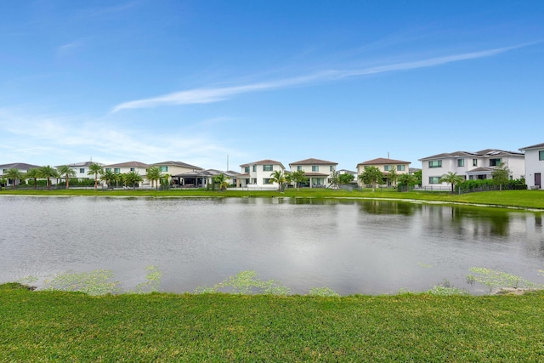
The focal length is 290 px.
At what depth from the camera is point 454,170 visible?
56312 millimetres

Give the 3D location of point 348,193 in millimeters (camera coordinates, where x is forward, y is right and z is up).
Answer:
(56000, 14863, -2299)

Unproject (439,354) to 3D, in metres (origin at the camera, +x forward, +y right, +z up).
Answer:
(4.60, 2.67, -2.74)

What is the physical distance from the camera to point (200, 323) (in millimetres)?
5586

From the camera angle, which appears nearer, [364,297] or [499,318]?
[499,318]

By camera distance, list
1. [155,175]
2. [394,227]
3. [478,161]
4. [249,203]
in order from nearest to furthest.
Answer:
[394,227] < [249,203] < [478,161] < [155,175]

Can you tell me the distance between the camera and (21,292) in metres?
7.40

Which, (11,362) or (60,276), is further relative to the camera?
(60,276)

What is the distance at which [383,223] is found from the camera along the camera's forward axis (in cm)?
2134

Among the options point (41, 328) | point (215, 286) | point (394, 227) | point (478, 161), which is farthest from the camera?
point (478, 161)

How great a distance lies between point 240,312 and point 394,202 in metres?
37.7

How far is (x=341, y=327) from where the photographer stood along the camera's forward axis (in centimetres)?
541

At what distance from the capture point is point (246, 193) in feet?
188

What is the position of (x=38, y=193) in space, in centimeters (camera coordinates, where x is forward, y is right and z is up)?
(6316, -5084, -259)

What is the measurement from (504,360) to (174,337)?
5314mm

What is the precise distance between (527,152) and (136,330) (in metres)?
57.1

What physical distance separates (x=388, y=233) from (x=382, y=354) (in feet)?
45.1

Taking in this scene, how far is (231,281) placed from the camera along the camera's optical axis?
9.12 meters

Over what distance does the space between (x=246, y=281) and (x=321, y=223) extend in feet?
43.7

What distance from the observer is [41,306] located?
21.0ft

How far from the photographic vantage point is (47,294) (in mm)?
7289

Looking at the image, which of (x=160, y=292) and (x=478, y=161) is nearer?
(x=160, y=292)

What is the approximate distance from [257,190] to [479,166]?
44.8 meters
